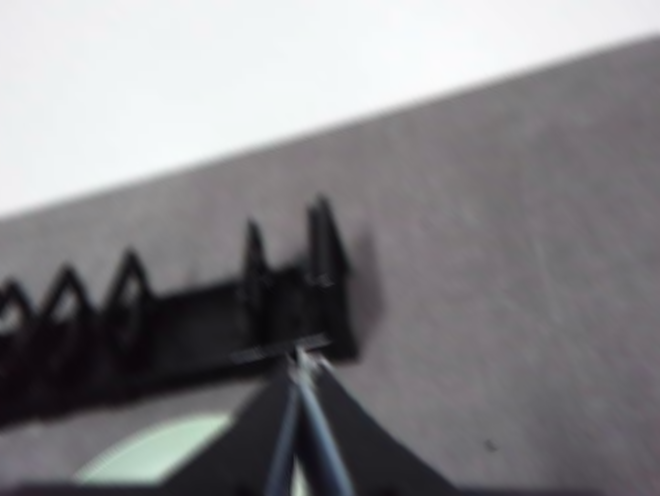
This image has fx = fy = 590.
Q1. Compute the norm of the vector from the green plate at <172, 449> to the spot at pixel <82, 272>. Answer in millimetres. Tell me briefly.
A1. Roughly 323 millimeters.

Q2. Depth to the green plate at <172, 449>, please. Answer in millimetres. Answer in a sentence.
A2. The depth is 388 millimeters.

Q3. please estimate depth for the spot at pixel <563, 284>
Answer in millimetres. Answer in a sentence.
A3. The depth is 437 millimeters.

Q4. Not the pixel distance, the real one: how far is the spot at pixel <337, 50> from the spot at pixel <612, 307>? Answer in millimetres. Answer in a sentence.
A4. It's about 459 millimeters.

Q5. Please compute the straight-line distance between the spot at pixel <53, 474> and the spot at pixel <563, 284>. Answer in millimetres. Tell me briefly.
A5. About 393 millimeters, straight-line.

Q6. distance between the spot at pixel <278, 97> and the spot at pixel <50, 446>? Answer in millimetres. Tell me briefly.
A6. Around 487 millimeters.

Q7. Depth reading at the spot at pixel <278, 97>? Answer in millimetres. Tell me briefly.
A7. Looks like 755 millimeters.

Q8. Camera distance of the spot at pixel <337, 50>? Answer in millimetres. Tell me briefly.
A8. About 724 millimeters.

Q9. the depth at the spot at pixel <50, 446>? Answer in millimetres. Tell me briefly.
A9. Approximately 440 millimeters.

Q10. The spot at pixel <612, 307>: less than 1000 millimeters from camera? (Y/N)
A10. Y

